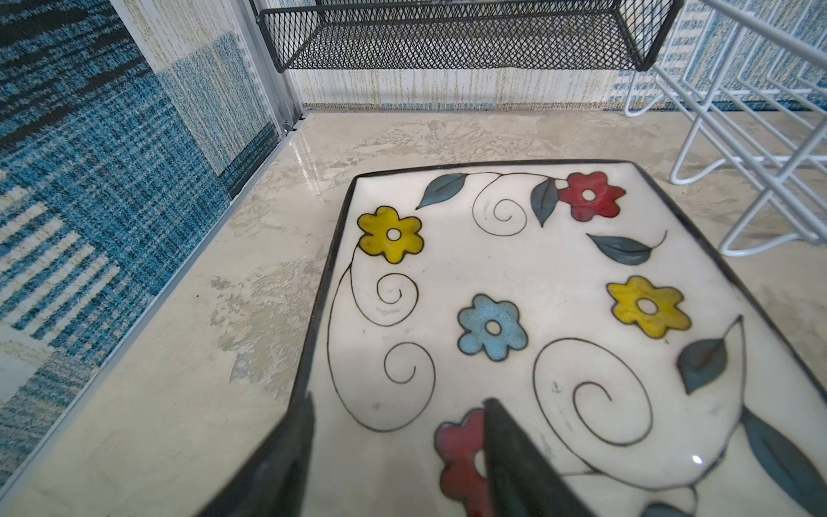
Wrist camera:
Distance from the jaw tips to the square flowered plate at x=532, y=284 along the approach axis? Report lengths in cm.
I'd say 7.6 centimeters.
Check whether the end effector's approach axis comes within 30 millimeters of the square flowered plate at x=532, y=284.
Nope.
